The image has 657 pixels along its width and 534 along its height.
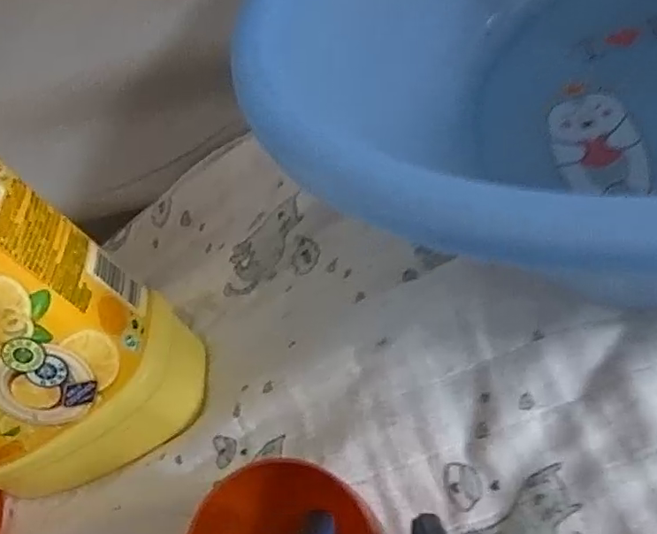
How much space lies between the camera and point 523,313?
0.210 m

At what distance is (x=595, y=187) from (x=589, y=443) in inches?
3.77

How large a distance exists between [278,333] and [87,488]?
12.3 centimetres

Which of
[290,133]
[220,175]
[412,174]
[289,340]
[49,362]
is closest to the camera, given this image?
[412,174]

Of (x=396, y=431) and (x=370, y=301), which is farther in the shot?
(x=370, y=301)

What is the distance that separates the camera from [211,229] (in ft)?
1.026

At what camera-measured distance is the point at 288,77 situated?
0.613 feet

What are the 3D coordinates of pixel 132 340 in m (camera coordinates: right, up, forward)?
(-0.079, -0.028, 0.254)

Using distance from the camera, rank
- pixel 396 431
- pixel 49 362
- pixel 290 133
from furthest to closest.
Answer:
pixel 49 362, pixel 396 431, pixel 290 133

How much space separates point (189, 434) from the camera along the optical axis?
0.874 feet

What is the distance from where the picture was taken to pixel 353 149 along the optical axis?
0.485 ft

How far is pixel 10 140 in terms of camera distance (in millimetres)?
352

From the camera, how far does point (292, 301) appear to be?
27.5 centimetres

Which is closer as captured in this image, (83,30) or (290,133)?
(290,133)

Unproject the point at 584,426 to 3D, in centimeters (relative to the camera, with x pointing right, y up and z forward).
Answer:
(7.5, -4.5, 17.7)

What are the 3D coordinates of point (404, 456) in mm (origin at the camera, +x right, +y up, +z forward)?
(24, -60, 204)

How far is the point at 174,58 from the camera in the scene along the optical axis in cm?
32.0

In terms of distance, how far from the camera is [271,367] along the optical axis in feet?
0.851

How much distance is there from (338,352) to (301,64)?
10.5 cm

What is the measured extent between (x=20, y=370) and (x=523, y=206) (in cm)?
19.8

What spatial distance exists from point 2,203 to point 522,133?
19.9 centimetres

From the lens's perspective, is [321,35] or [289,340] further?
[289,340]

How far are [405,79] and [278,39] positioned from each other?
0.221 ft
